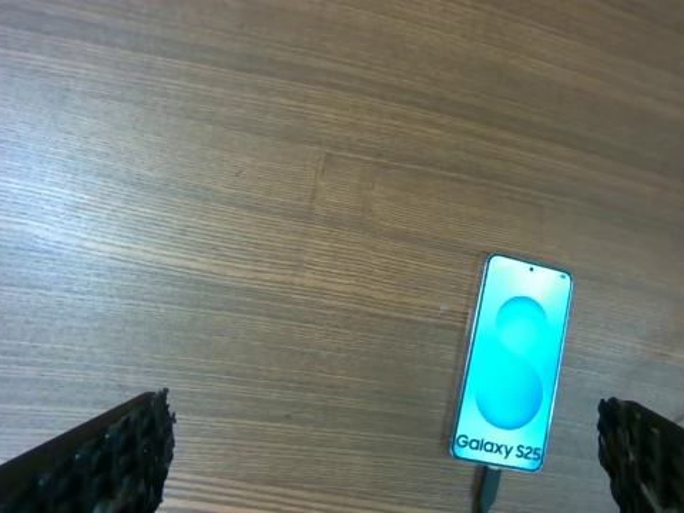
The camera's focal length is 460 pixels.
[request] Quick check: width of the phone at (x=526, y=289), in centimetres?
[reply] 6.8 centimetres
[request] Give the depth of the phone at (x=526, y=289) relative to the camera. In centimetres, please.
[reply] 33.8 centimetres
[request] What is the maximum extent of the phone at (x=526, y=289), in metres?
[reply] 0.145 metres
